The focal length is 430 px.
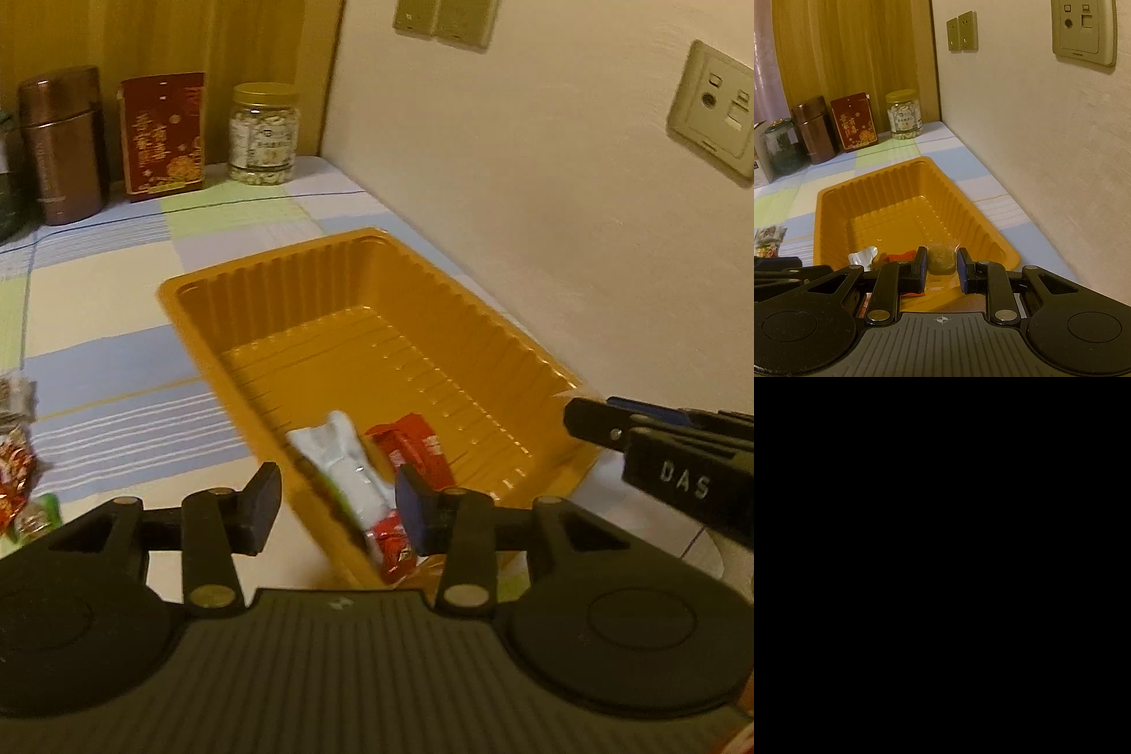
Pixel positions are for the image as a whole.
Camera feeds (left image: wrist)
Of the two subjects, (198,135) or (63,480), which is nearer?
(63,480)

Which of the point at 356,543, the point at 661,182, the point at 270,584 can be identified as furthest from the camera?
the point at 661,182

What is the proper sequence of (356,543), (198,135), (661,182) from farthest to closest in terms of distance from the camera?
1. (198,135)
2. (661,182)
3. (356,543)

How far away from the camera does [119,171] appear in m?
0.468

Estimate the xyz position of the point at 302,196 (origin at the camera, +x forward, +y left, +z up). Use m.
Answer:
(0.547, 0.097, 0.246)

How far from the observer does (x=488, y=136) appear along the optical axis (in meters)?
0.397

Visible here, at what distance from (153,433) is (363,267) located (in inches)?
8.99

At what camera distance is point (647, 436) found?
132 millimetres

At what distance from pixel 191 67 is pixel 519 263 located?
507mm

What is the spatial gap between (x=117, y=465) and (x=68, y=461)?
38mm

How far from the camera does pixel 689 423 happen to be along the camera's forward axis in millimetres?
163

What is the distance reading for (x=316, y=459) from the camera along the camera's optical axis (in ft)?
0.841

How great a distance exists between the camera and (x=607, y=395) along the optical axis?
1.227 ft

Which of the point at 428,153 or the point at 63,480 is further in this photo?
the point at 428,153

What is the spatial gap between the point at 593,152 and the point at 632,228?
7.5 cm

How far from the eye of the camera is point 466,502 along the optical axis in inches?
3.88

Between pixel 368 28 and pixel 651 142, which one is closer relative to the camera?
pixel 651 142

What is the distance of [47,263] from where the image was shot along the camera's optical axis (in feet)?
1.184

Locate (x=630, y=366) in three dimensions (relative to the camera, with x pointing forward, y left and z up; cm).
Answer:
(34.6, -23.1, 0.8)

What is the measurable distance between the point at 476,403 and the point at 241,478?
18.9 cm

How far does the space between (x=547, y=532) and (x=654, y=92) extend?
35.4cm

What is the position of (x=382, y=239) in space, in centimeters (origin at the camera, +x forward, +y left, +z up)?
(37.3, -0.6, 12.2)

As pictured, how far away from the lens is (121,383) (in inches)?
11.20
